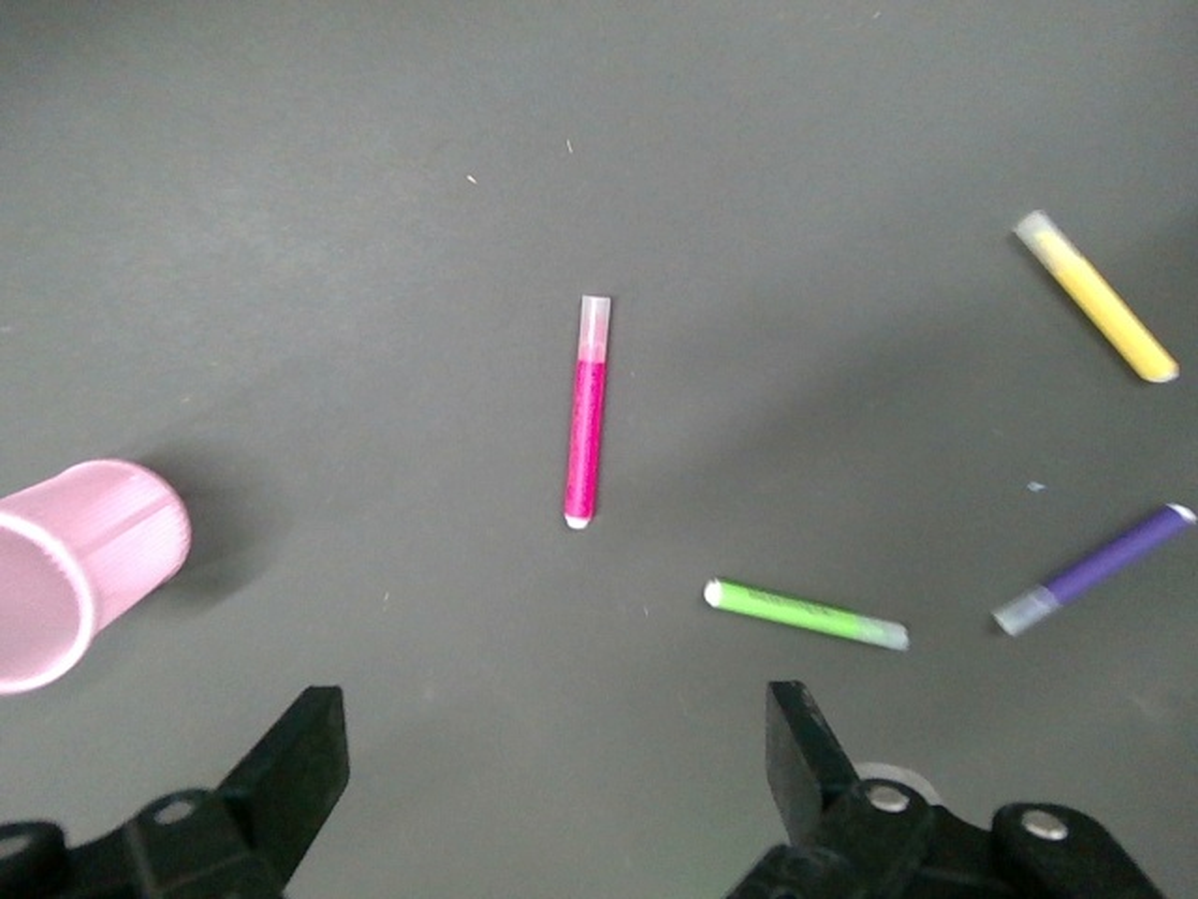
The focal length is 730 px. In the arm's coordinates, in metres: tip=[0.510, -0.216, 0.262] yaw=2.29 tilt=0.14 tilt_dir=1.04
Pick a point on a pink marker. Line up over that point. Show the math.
Pink marker: at (590, 437)
Going straight down, the gripper lands at: (566, 461)
Error right in the image: about 0.014 m
Error up in the image: about 0.016 m
Image right, in the arm's axes = (cos(yaw), sin(yaw)) = (cos(2.29), sin(2.29)) = (-0.659, 0.752)
Image up, in the arm's axes = (-sin(yaw), cos(yaw)) = (-0.752, -0.659)
Move = error right * image right + error up * image up = 0.014 * (-0.659, 0.752) + 0.016 * (-0.752, -0.659) = (-0.021, 0.000) m
New position = tip + move = (0.510, -0.216) + (-0.021, 0.000) = (0.489, -0.216) m
Distance to move = sqrt((-0.021)^2 + 0.000^2) = 0.021 m
Lined up to begin with (within 0.02 m)? 0.021 >= 0.02, so no
